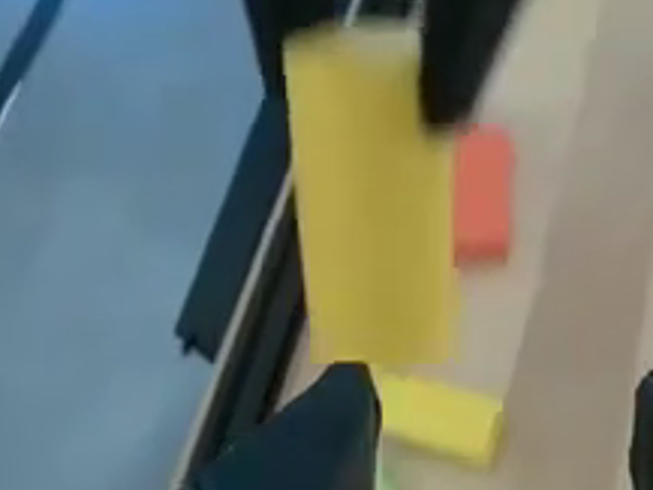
### What's the depth of the held block located at column 368, row 232 in this frame (centimeters)? Just the number.
18

### How far away does point column 34, row 103 sit from the point where this was shot (centimeters)? Just the number.
189

### Depth estimate for point column 185, row 320, please. Give it in centimeters. Just the number.
93

### How far away from the viewer does point column 1, row 275 sit (centimeters)? Just the number.
169

### Find the depth of point column 16, row 94. Give it in centimeters. Just the number.
193

### what depth is point column 603, row 169 at
Give it in centimeters. Just the number.
43

### Not the pixel distance, the real one: how far is point column 34, row 103 from point column 1, row 275 (centimeters)? Just the number.
37

